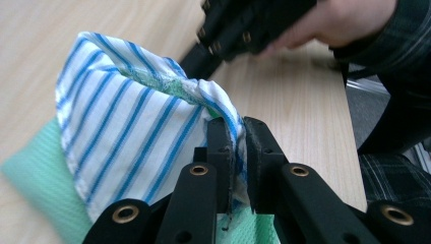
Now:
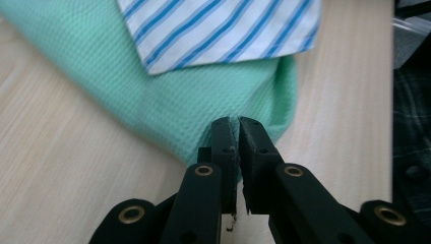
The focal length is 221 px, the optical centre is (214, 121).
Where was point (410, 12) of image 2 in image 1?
[358, 76]
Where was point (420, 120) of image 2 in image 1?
hidden
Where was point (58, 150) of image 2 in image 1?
out of view
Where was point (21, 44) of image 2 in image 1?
[30, 197]
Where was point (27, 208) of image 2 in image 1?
out of view
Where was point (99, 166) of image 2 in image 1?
out of view
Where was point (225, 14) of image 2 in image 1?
hidden
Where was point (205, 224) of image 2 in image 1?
on the gripper
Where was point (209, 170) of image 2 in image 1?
on the gripper
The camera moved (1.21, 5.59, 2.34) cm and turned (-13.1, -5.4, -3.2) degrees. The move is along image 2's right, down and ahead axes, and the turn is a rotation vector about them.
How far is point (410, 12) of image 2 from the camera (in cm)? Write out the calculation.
Match in image 1: (358, 76)
Lens distortion: small
Without the rotation = (358, 76) rotated by (13.1, 5.4, 3.2) degrees = (407, 24)
Disparity in y = 24 - 12 = 12 px
Pixels from centre = 24 - 121 = -97 px
Depth = (focal length * move down - pixels from centre * move ahead) / disparity = (221 * 5.59 - (-97) * 2.34) / 12 = (1235.39 - (-226.98)) / 12 = 1462.37 / 12 = 121.9 cm
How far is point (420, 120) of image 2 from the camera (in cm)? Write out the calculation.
Match in image 1: hidden, so can't triangulate
Depth by eye: about 22.7 cm
